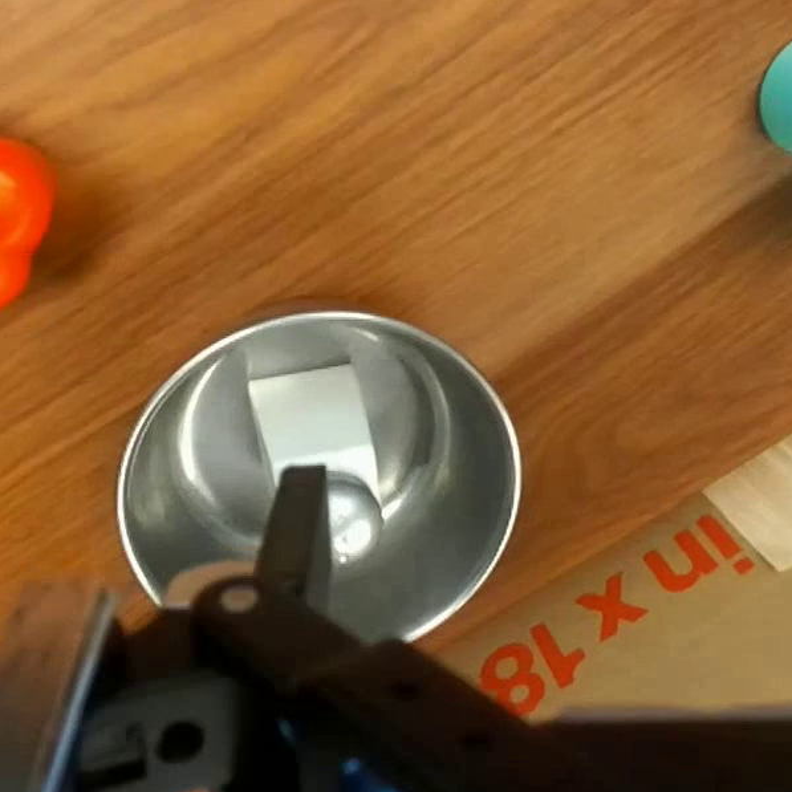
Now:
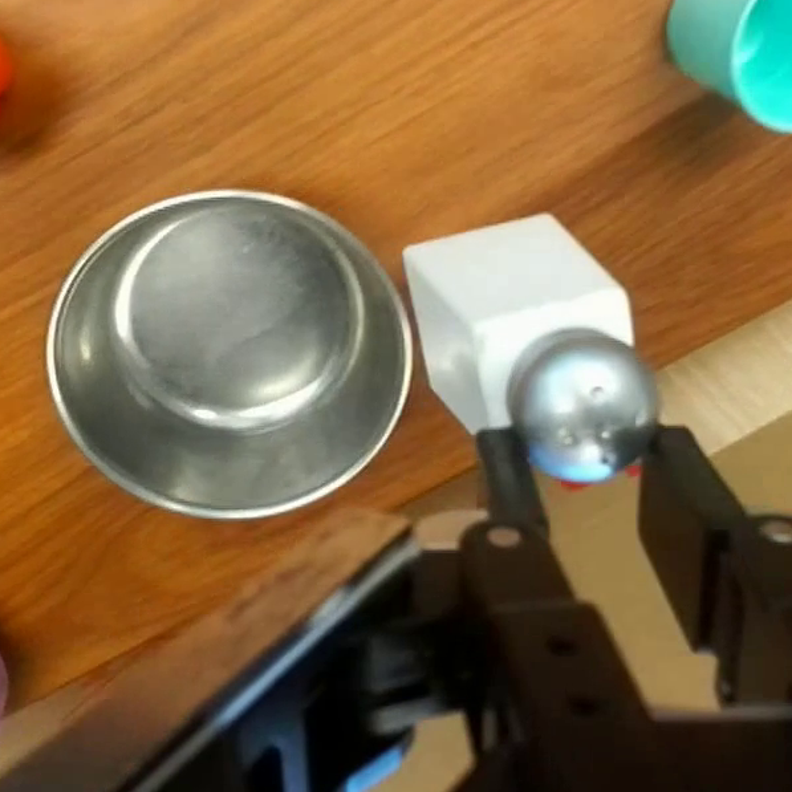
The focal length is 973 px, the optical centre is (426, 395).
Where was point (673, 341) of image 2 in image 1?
[776, 425]
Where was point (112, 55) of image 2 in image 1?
[165, 167]
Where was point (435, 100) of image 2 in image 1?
[518, 191]
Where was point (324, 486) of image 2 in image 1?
[422, 622]
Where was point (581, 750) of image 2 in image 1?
on the gripper
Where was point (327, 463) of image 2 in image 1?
[421, 595]
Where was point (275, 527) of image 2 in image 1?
hidden
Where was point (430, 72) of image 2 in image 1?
[512, 162]
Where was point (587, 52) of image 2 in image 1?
[677, 130]
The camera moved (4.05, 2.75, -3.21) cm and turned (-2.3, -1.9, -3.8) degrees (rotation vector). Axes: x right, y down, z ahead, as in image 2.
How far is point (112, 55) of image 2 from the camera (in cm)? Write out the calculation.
In image 1: (165, 167)
Lens distortion: small
Corrected for the turn = (165, 167) rotated by (2.3, 1.9, 3.8) degrees = (214, 112)
Parallax in x = 214 - 112 = 102 px
Pixels from centre = 214 - 426 = -212 px
Depth = (focal length × move right - pixels from centre × move ahead) / parallax = (973 × 4.05 - (-212) × (-3.21)) / 102 = (3940.65 - 680.52) / 102 = 3260.13 / 102 = 32.0 cm
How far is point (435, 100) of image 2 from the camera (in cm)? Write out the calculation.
In image 1: (518, 191)
Lens distortion: small
Corrected for the turn = (518, 191) rotated by (2.3, 1.9, 3.8) degrees = (566, 157)
Parallax in x = 566 - 435 = 131 px
Pixels from centre = 566 - 426 = 140 px
Depth = (focal length × move right - pixels from centre × move ahead) / parallax = (973 × 4.05 - 140 × (-3.21)) / 131 = (3940.65 - (-449.4)) / 131 = 4390.05 / 131 = 33.5 cm
